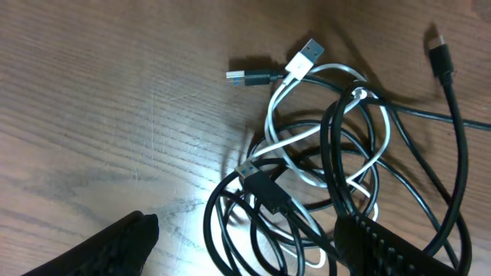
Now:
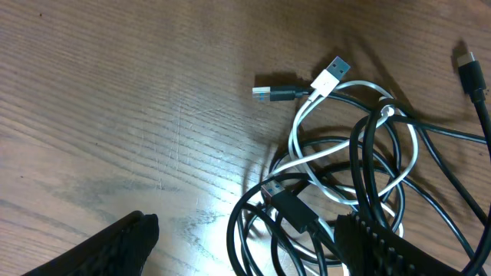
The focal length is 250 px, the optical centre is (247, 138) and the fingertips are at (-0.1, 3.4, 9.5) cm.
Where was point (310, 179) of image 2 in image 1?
[286, 163]
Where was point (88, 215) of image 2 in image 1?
[62, 209]
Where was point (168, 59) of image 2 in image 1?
[138, 43]
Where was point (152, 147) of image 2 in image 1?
[125, 136]
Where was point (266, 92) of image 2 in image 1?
[240, 76]
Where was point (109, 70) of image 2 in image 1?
[74, 56]
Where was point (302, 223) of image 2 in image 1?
[274, 204]
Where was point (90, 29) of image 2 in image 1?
[51, 11]
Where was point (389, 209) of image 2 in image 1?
[364, 190]
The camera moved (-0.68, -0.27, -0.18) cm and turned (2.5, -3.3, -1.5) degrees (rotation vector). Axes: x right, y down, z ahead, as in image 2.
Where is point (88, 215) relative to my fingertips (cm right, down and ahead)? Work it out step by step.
Same point in image 1: (62, 209)
Lens distortion: small
Corrected for the turn = (62, 209) rotated by (-2.5, 3.3, 1.5) degrees = (79, 213)
Parallax in x = 79 - 88 = -9 px, too small to triangulate
Depth: about 22.2 cm
Right of the camera: about -14.3 cm
Down from the camera: about 7.0 cm
From the fingertips = (right, down, depth) - fingertips = (-14.3, 7.0, 22.2) - (-0.1, 3.4, 9.5) = (-14.2, 3.6, 12.7) cm
Between the fingers? no
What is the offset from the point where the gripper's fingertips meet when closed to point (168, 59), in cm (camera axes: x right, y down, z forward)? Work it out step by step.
Same point in image 1: (138, 43)
Lens distortion: small
Corrected for the turn = (138, 43) rotated by (-2.5, 3.3, 1.5) degrees = (159, 55)
Parallax in x = 159 - 168 = -9 px, too small to triangulate
Depth: about 18.1 cm
Right of the camera = (x - centre x) * depth / focal length = (168 - 247) * 18.1 / 250 = -5.7 cm
Down from the camera = (y - centre y) * depth / focal length = (59 - 138) * 18.1 / 250 = -5.7 cm
From the fingertips = (right, down, depth) - fingertips = (-5.7, -5.7, 18.1) - (-0.1, 3.4, 9.5) = (-5.6, -9.1, 8.6) cm
Between the fingers? no
